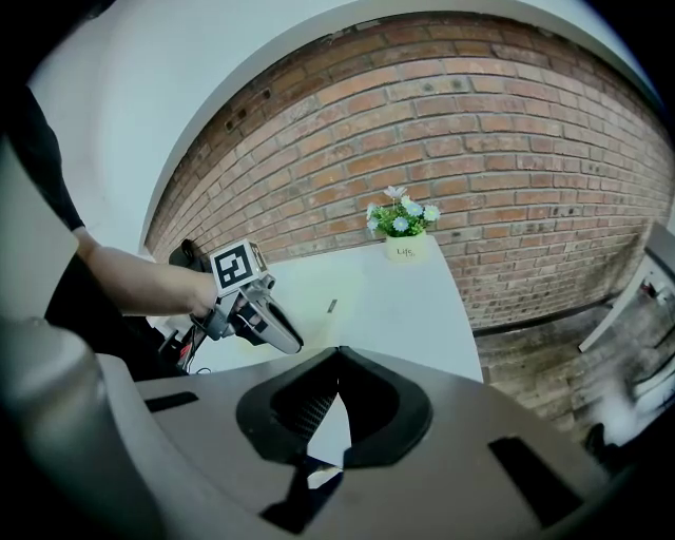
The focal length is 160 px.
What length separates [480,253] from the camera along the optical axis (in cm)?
49.7

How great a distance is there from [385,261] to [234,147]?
71.2 cm

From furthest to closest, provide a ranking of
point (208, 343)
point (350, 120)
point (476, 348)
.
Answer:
point (208, 343)
point (350, 120)
point (476, 348)

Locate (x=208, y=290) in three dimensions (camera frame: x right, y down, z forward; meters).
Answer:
(-0.195, 0.030, 0.199)

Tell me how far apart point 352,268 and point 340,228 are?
17.7cm

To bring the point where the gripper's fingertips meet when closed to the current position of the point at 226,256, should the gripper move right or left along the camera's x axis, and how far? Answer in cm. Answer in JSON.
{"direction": "left", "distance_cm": 15.8}

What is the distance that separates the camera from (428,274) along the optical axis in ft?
1.244

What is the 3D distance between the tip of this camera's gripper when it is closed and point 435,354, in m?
0.231

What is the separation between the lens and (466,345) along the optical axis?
0.716 ft

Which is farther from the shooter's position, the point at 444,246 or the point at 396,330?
the point at 444,246

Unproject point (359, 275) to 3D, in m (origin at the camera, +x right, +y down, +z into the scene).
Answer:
(0.060, 0.016, 0.479)

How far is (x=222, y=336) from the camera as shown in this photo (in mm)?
216

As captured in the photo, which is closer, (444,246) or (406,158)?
(406,158)

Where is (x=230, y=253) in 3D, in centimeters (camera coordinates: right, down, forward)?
(-15.9, -2.5, 20.8)

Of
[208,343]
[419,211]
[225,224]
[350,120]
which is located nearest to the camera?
[419,211]

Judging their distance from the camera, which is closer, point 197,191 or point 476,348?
point 476,348

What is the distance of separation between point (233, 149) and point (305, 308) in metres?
0.665

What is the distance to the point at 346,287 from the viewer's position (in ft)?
1.495

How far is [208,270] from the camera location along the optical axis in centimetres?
106.4

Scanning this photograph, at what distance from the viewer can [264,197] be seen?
23.05 inches

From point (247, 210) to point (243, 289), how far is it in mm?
594

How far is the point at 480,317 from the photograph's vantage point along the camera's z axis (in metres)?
0.690

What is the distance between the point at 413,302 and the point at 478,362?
17.5 cm

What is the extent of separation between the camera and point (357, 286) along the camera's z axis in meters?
0.444

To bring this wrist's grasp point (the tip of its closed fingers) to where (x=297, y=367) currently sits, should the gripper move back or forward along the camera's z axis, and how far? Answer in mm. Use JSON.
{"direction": "back", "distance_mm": 31}

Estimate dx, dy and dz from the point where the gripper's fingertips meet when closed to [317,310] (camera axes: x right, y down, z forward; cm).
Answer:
(-5.0, 5.5, 31.4)

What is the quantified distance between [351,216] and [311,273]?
0.254 m
